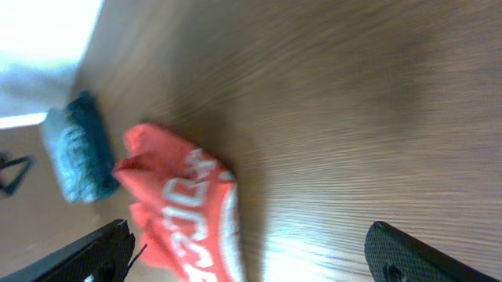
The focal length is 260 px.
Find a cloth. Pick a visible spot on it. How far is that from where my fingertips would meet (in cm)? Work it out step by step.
Where the fingertips would meet: pixel (248, 233), depth ≈ 9.5 cm
Cloth: pixel (74, 134), depth ≈ 57.7 cm
Forward = object depth - fingertip depth = 57.7 - 9.5 = 48.2 cm
Right of the fingertips ≈ -39.9 cm
Down from the fingertips ≈ -4.8 cm
Straight-line distance = √(forward² + right² + down²) = √(48.2² + (-39.9)² + (-4.8)²) = 62.8 cm
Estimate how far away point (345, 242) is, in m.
0.186
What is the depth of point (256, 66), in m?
0.210
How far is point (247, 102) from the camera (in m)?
0.227
